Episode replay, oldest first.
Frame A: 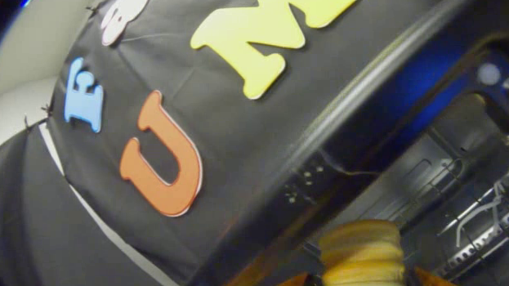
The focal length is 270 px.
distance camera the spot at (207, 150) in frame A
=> 62.1 cm
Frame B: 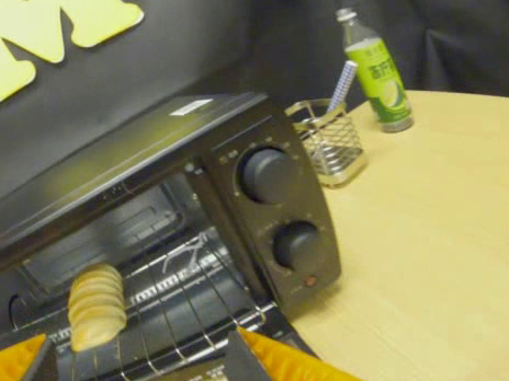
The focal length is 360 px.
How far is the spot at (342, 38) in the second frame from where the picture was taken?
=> 73.6 cm
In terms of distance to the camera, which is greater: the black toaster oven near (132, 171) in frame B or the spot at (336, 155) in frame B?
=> The spot at (336, 155) in frame B
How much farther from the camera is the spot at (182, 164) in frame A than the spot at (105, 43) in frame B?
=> 10.8 cm
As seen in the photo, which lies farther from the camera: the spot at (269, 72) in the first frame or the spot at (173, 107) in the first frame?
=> The spot at (173, 107) in the first frame
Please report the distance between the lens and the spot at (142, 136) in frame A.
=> 75.3 cm
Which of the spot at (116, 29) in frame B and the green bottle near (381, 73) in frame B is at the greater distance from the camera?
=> The spot at (116, 29) in frame B
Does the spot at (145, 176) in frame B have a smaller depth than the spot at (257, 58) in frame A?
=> Yes
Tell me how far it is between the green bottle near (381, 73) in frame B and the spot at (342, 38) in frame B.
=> 35.7 cm
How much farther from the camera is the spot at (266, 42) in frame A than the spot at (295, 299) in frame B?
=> 28.9 cm
